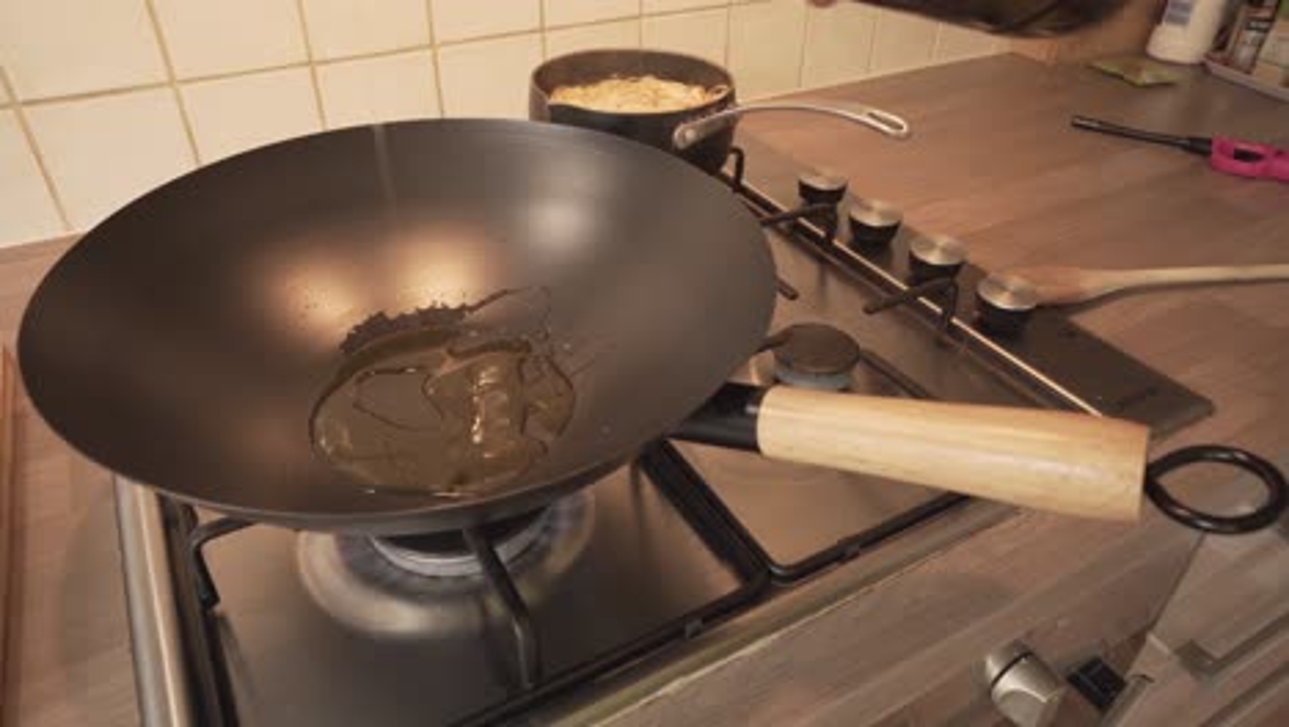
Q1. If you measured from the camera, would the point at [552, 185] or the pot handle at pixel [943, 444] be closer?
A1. The pot handle at pixel [943, 444], it seems.

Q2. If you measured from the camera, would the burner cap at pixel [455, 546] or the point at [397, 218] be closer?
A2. The burner cap at pixel [455, 546], it seems.

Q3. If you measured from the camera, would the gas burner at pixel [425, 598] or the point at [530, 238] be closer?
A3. The gas burner at pixel [425, 598], it seems.

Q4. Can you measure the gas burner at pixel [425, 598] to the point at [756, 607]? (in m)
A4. About 0.147 meters, straight-line.

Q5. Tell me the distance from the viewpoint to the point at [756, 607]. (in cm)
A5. The depth is 50.3 centimeters.

